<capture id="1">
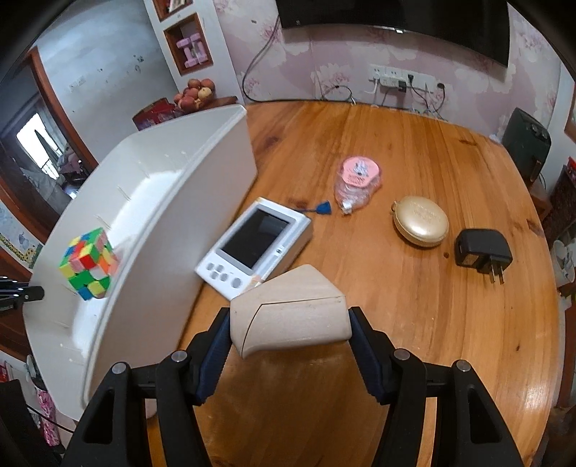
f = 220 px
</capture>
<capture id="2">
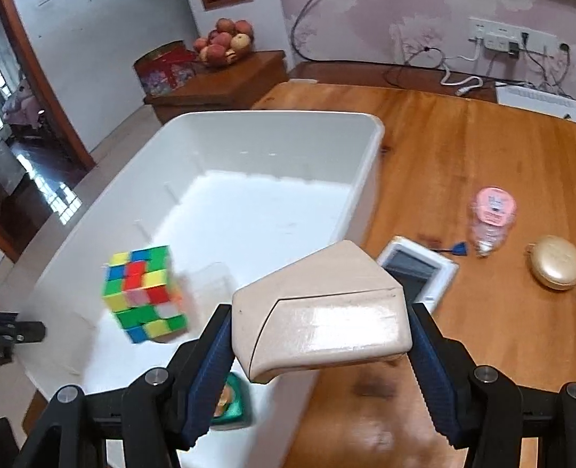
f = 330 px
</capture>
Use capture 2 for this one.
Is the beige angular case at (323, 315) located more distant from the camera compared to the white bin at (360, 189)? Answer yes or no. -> No.
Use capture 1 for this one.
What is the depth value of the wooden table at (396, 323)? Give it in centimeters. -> Approximately 14.9cm.
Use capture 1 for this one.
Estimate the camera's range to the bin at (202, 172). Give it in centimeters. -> Approximately 15.4cm.
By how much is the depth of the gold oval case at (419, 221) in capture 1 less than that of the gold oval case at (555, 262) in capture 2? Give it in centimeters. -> 4.0cm.
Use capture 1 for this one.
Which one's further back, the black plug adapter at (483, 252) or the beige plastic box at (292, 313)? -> The black plug adapter.
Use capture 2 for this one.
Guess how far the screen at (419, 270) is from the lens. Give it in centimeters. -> Approximately 23.7cm.
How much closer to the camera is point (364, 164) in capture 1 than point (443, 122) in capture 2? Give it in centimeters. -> 17.2cm.
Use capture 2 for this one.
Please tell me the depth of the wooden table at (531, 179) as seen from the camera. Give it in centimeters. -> Approximately 29.3cm.
